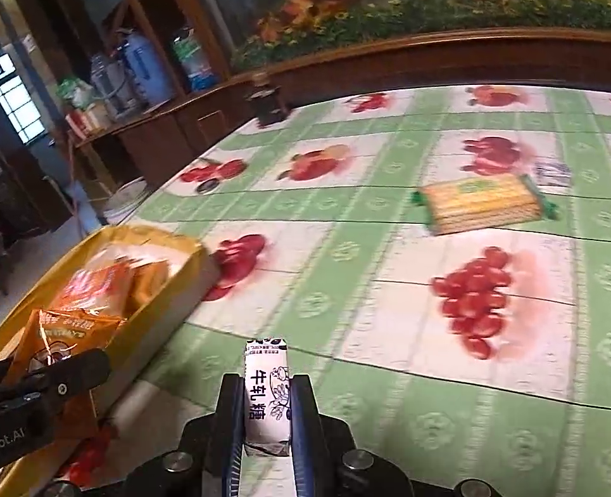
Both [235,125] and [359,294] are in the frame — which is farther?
[235,125]

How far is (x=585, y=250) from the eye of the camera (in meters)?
0.224

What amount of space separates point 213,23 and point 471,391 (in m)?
1.575

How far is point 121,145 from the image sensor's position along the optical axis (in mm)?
2019

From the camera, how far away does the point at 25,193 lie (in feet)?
10.051

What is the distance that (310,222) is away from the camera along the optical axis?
0.356m

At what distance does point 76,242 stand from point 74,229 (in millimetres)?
366

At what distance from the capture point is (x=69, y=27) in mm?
1707

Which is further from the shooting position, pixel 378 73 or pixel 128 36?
pixel 128 36

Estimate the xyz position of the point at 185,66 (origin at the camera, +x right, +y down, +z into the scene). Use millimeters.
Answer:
(-481, -778, 1468)

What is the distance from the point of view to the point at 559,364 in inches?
6.74

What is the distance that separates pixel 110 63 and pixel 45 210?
247.4 cm

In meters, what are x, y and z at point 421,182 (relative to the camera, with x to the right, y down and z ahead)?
(0.110, -0.063, 0.355)

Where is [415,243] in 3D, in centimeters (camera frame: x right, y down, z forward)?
(8.3, -0.4, 28.6)

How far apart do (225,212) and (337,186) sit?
12.9 centimetres

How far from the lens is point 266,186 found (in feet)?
1.485

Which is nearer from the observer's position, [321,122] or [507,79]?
[321,122]

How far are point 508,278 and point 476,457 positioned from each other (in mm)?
121

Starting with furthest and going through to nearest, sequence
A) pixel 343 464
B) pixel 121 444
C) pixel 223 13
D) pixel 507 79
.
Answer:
pixel 223 13 → pixel 507 79 → pixel 121 444 → pixel 343 464

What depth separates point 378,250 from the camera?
11.58 inches

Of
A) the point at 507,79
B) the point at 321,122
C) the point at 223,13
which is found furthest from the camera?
the point at 223,13

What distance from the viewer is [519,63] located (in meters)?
0.951

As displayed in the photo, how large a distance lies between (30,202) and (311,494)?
4103 mm
